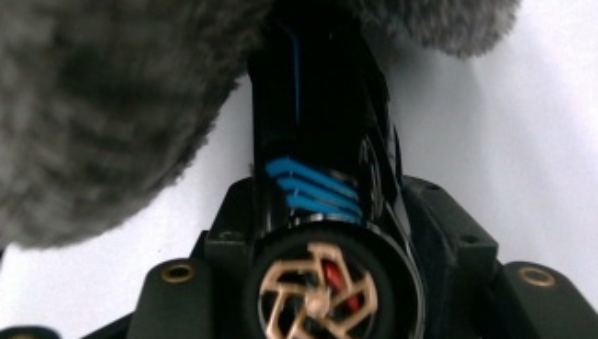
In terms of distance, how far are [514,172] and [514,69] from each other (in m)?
0.051

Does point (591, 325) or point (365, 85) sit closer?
point (591, 325)

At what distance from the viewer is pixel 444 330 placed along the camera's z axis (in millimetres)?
73

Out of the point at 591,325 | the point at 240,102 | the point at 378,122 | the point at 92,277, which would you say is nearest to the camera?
the point at 591,325

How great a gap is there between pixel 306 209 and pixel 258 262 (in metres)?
0.013

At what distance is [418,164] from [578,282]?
0.060m

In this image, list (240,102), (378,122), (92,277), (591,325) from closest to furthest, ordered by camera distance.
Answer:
1. (591,325)
2. (378,122)
3. (92,277)
4. (240,102)

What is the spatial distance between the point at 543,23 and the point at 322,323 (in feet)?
0.590

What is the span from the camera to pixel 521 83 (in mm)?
162

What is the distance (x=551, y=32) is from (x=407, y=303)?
165mm

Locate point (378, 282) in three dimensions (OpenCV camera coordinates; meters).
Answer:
(0.013, 0.019, 0.066)

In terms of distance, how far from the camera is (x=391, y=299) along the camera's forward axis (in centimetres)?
6.5

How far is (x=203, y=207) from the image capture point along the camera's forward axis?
13.7 centimetres

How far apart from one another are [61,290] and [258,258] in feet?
0.295

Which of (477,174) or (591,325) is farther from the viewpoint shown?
(477,174)

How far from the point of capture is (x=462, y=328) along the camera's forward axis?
7.3cm

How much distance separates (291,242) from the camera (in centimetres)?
6.9

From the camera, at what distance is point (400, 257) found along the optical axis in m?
0.069

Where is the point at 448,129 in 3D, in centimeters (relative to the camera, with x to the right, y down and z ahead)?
(5.6, -1.5, 15.1)

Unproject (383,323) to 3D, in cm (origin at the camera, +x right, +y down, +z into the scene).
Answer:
(1.3, 2.5, 6.4)

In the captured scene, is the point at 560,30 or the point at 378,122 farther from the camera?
the point at 560,30

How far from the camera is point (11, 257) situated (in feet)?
0.424

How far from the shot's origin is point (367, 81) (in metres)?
0.087
